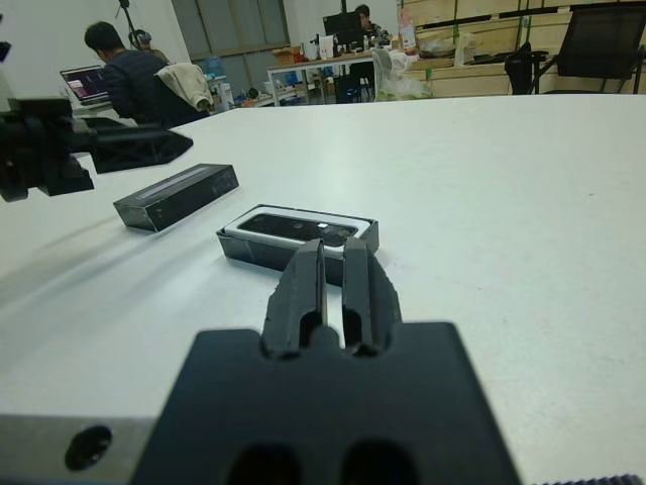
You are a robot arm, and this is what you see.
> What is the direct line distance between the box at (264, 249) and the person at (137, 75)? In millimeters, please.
2350 millimeters.
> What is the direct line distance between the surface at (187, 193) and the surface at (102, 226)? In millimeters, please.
101 millimeters.
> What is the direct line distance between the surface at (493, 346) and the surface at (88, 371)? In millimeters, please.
204 millimeters.
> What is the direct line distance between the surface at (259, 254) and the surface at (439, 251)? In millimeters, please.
122 millimeters.
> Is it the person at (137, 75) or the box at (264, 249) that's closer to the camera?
The box.
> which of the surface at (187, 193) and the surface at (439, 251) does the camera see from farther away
The surface at (187, 193).
